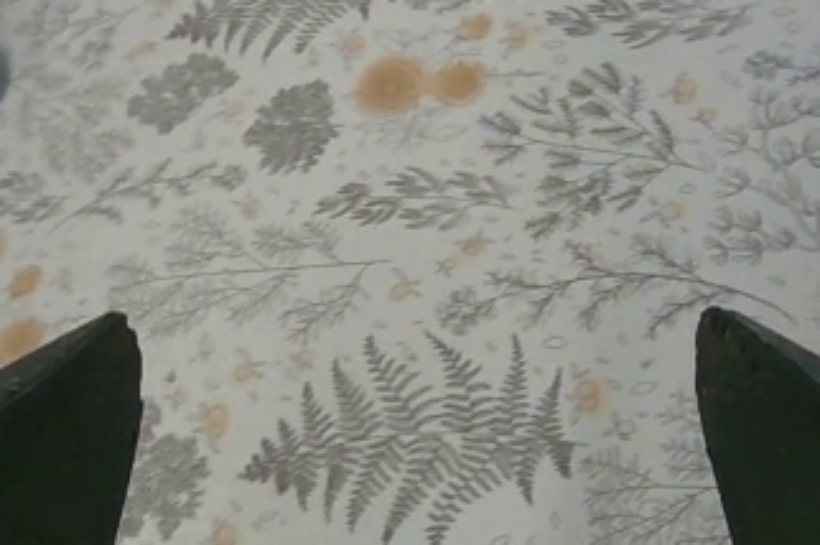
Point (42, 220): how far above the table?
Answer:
0 mm
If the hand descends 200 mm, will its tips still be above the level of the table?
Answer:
yes
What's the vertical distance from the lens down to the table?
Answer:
417 mm
